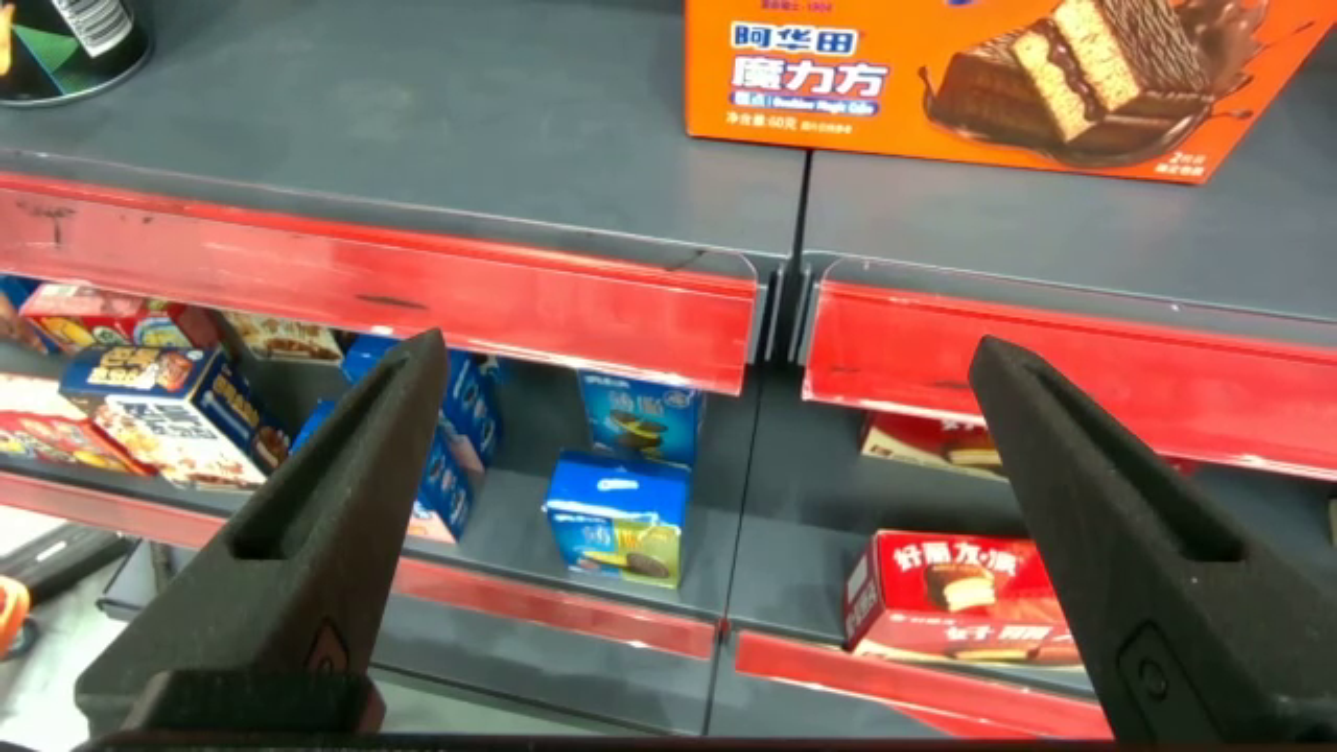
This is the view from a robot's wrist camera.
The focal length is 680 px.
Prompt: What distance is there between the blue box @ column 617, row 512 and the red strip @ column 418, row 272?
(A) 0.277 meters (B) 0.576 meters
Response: A

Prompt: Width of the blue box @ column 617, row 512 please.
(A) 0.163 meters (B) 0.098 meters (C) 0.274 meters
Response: B

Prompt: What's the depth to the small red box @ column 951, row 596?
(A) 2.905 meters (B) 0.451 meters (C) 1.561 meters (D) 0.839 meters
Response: B

